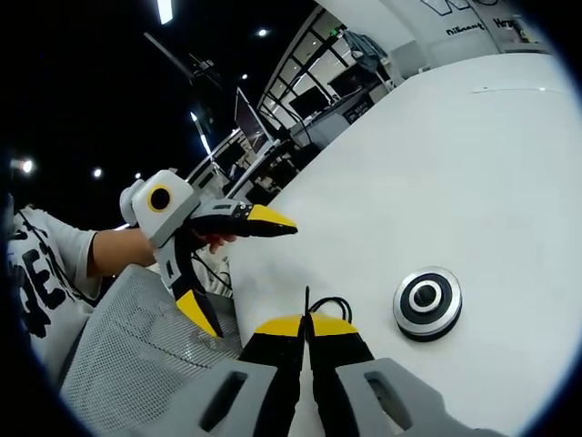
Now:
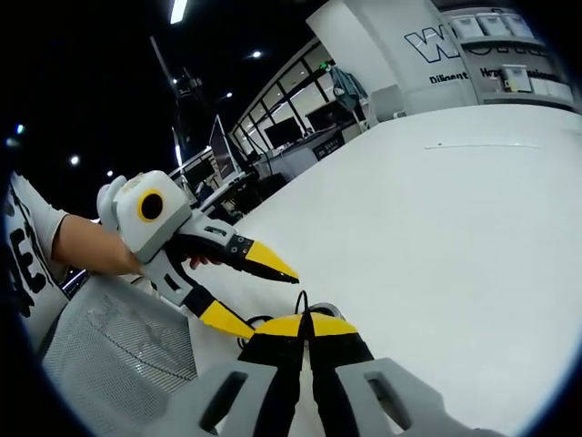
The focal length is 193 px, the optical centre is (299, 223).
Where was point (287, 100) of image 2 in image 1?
[306, 72]
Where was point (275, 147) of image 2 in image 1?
[303, 118]
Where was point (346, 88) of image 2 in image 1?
[364, 50]
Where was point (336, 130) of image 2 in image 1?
[362, 93]
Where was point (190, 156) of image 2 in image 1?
[218, 142]
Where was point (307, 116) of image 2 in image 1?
[330, 83]
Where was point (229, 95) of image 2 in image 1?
[245, 76]
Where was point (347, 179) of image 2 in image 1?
[397, 130]
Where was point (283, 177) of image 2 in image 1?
[316, 146]
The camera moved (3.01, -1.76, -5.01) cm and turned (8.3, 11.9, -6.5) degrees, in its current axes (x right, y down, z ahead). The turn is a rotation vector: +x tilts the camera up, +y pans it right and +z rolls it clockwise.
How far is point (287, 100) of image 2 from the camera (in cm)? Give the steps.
In image 1: (306, 72)
Lens distortion: too large to triangulate
Estimated depth ≈ 350.2 cm
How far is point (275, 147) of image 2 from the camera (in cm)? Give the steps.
In image 1: (303, 118)
Lens distortion: too large to triangulate
Estimated depth ≈ 252.1 cm
